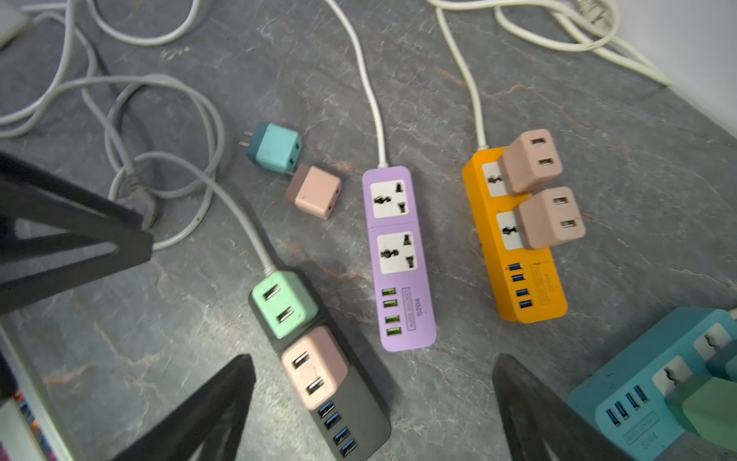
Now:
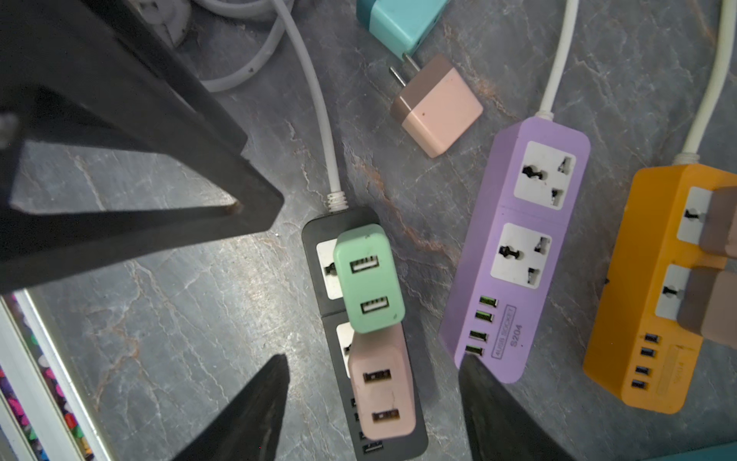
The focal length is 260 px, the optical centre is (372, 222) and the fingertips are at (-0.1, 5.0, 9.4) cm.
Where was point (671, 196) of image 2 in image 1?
[474, 175]
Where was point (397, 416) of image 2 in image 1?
[323, 382]
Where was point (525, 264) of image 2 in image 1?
[402, 256]
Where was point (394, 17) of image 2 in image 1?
[269, 155]
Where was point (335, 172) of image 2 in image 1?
[265, 254]
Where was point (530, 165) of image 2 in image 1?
[378, 197]
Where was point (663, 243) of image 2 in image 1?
[485, 203]
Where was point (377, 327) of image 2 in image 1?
[290, 327]
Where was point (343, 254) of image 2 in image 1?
[257, 291]
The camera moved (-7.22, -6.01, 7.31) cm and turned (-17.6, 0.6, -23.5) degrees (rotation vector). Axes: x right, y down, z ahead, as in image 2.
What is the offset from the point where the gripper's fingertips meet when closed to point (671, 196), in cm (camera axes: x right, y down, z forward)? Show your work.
Match in image 1: (474, 175)
Lens distortion: small
With the camera's turn undone = (474, 175) rotated by (17.6, -0.6, 23.5) degrees = (507, 138)
Shift in x = 507 − 671 = -164 px
Pixels from centre = 507 − 372 = 135 px
Depth = (focal length × move right − pixels from centre × move ahead) ÷ shift = (260 × (-7.22) − 135 × 7.31) ÷ (-164) = (-1877.2 − 986.85) ÷ (-164) = -2864.05 ÷ (-164) = 17.5 cm
Right of the camera ≈ 20.2 cm
Down from the camera ≈ -1.6 cm
From the fingertips = (right, down, depth) − fingertips = (20.2, -1.6, 17.5) − (-0.1, 5.0, 9.4) = (20.3, -6.6, 8.1) cm
Between the fingers? no
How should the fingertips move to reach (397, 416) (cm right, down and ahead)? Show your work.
Match in image 1: (323, 382)
Lens distortion: small
With the camera's turn undone = (323, 382) rotated by (17.6, -0.6, 23.5) degrees = (288, 261)
Shift in y = 261 − 416 = -155 px
Pixels from centre = 261 − 222 = 39 px
Depth = (focal length × move down − pixels from centre × move ahead) ÷ shift = (260 × (-6.01) − 39 × 7.31) ÷ (-155) = (-1562.6 − 285.09) ÷ (-155) = -1847.69 ÷ (-155) = 11.9 cm
Right of the camera ≈ 1.2 cm
Down from the camera ≈ 8.3 cm
From the fingertips = (right, down, depth) − fingertips = (1.2, 8.3, 11.9) − (-0.1, 5.0, 9.4) = (1.3, 3.3, 2.5) cm
Between the fingers? no
